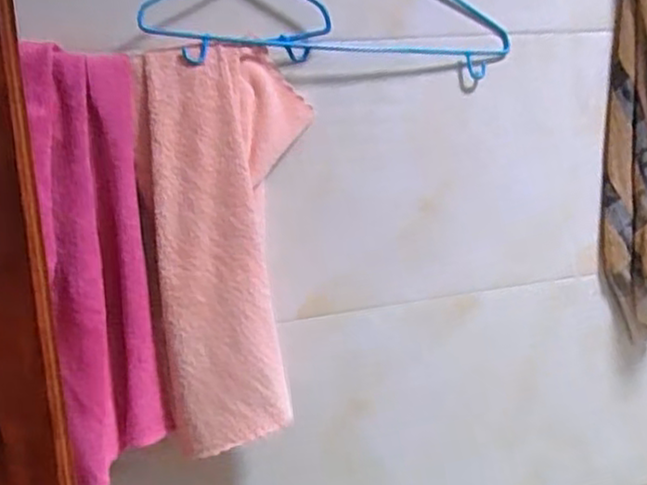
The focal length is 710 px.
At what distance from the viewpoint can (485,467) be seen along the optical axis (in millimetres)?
877

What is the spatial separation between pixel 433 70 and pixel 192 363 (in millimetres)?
402

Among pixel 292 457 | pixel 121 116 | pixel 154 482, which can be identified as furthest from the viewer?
pixel 292 457

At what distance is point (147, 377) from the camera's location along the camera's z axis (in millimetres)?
692

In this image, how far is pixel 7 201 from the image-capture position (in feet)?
1.495

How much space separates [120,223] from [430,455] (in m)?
0.463

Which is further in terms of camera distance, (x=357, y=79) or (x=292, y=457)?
(x=292, y=457)

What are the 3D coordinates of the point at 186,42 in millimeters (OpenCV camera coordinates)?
(-127, -186, 653)

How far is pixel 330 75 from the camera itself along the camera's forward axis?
731mm

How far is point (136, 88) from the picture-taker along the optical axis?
2.141 feet

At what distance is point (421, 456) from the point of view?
860mm

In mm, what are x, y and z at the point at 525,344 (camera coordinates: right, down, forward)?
(249, 125, 863)

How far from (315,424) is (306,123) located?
341mm

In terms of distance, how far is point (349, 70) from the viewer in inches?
28.88

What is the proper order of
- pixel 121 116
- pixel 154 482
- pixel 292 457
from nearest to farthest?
1. pixel 121 116
2. pixel 154 482
3. pixel 292 457

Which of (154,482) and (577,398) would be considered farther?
(577,398)

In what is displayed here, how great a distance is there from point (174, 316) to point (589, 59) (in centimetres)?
56.8

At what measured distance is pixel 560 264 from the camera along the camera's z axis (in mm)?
852

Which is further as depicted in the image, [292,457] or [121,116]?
[292,457]

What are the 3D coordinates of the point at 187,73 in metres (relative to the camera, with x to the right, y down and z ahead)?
(-0.125, -0.157, 0.655)

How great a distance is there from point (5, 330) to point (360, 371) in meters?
0.445

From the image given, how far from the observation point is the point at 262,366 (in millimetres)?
699

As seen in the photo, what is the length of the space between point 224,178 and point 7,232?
24.7 centimetres
